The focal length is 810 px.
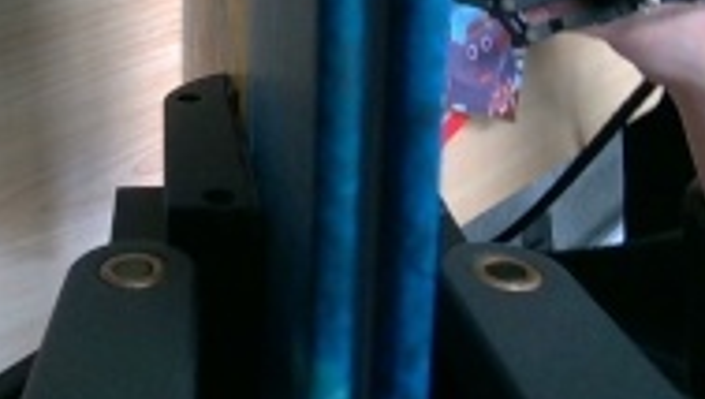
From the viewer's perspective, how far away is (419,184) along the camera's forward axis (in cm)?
6.4

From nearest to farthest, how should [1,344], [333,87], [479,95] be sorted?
[333,87]
[1,344]
[479,95]

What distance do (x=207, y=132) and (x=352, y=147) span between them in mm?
46

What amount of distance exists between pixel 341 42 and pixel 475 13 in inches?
19.06

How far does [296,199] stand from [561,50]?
0.601 meters

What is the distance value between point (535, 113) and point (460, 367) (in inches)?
22.46

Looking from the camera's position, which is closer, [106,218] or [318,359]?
[318,359]

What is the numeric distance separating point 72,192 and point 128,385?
319 mm

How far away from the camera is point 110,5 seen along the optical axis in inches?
14.10

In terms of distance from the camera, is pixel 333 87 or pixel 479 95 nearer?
pixel 333 87

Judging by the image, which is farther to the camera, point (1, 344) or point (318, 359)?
point (1, 344)

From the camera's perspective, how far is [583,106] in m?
0.674

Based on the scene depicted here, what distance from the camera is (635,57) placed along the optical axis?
52.9 cm

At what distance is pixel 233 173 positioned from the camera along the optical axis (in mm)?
94

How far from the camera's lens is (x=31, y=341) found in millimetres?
356

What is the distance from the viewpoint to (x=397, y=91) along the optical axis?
62 millimetres

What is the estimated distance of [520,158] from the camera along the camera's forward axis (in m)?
0.621

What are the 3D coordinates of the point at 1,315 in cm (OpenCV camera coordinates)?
(-15.5, 5.3, 34.3)

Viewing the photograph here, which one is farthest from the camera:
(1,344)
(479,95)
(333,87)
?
(479,95)

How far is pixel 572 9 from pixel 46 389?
1.560ft

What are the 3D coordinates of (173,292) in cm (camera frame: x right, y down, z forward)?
(-1.6, 0.9, 7.4)

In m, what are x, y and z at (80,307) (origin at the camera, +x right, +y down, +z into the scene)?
(-0.024, 0.010, 0.069)

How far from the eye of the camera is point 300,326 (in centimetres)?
6.9
